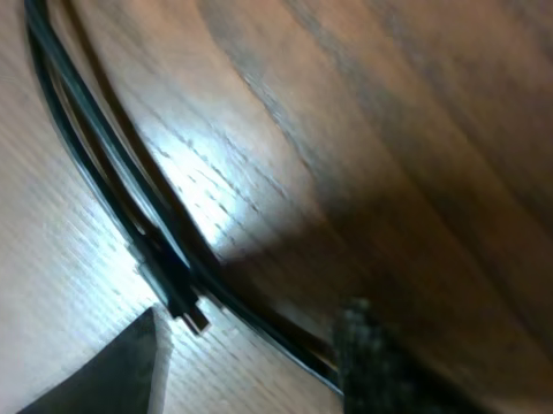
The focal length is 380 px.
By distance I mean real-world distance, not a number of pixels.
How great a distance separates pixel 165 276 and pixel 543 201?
0.298 feet

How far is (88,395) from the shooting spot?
5.4 cm

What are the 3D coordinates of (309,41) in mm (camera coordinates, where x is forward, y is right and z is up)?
(84, 7, 37)

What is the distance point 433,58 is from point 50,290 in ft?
0.43

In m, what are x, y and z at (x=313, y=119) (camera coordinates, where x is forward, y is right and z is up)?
(0.088, 0.009, 0.021)

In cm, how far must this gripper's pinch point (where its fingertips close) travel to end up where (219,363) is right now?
2.5

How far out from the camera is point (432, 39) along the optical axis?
0.259ft

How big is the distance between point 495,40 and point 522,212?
0.04 meters

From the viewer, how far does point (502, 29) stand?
3.00 inches

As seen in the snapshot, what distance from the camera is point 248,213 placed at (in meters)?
0.10

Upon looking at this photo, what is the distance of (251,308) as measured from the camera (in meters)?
0.10

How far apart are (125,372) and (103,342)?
0.223 ft

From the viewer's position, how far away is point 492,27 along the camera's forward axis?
0.08 m

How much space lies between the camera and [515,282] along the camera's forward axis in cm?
8.8

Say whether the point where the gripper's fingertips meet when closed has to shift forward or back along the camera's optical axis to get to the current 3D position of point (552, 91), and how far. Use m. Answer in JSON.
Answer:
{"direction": "back", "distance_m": 0.017}

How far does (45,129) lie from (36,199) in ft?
0.08

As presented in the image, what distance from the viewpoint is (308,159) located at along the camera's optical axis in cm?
9.1

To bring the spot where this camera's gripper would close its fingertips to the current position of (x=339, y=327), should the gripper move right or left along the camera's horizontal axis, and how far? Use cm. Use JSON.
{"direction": "right", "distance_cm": 2.4}

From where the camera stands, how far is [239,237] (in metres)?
0.10

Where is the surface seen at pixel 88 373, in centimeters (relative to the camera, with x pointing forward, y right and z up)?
(6.1, -3.2, -2.9)

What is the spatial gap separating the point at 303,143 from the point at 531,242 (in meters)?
0.05

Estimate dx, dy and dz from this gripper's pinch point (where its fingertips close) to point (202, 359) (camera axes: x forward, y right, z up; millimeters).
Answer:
(20, -14, -13)
